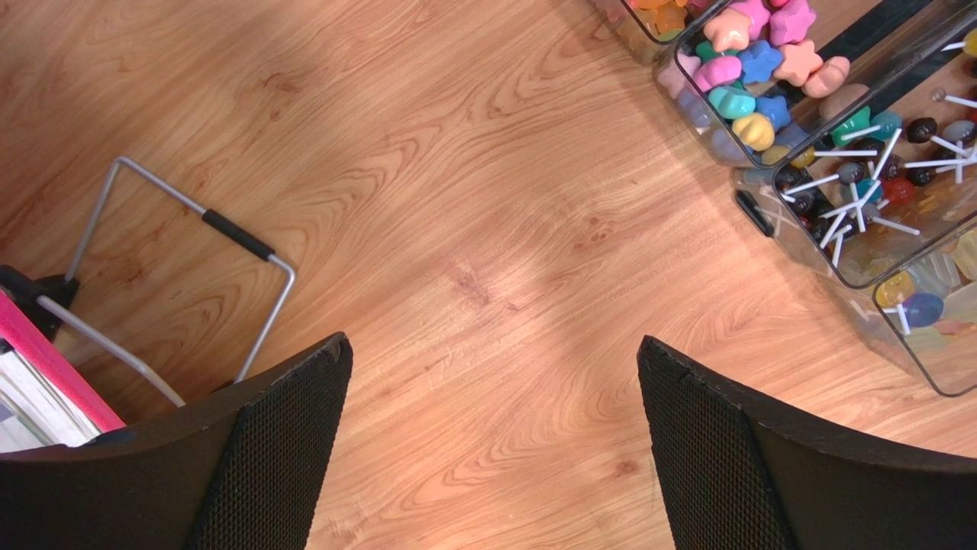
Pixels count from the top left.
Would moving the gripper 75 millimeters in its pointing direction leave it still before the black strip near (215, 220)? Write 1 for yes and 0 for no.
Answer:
1
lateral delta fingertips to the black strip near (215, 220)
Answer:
left by 0.195 meters
